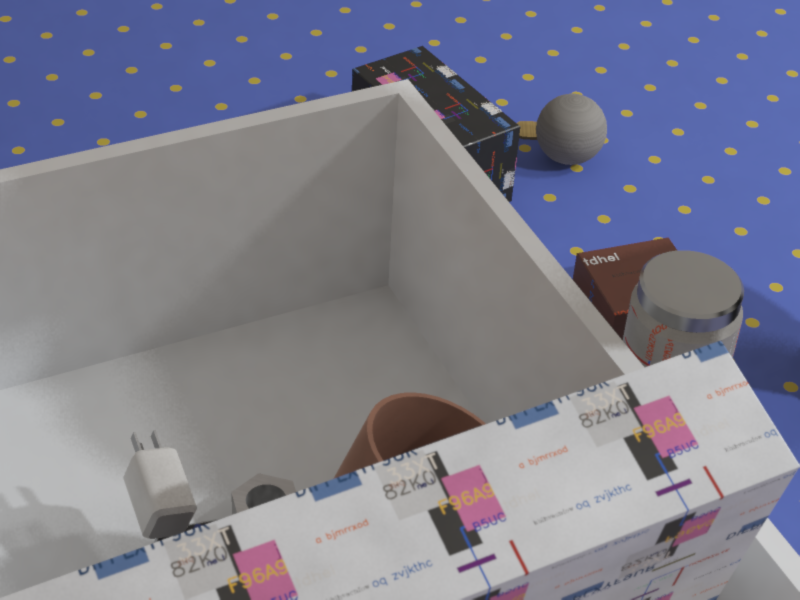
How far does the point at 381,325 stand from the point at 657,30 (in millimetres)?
484

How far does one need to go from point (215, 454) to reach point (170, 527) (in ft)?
0.365

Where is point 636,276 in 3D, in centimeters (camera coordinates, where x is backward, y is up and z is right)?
(-110.9, 1.7, 16.9)

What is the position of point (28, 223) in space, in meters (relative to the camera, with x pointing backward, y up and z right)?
(-0.959, 0.047, -0.229)

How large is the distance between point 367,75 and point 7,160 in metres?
0.292

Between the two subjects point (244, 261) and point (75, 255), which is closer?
point (75, 255)

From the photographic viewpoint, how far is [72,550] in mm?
936

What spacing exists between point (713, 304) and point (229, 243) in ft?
1.057

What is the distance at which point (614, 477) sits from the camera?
58.3 centimetres

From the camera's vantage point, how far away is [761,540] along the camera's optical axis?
74.9cm

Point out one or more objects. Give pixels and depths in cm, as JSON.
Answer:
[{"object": "charger", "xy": [159, 490], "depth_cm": 88.7}]

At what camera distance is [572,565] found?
1.881 ft

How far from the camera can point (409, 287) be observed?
109.4 centimetres

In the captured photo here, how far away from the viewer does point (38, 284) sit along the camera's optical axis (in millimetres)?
992

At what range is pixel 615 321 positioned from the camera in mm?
1083

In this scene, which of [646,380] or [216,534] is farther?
[646,380]

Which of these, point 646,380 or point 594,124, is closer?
point 646,380

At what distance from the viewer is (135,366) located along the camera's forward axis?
1.057m
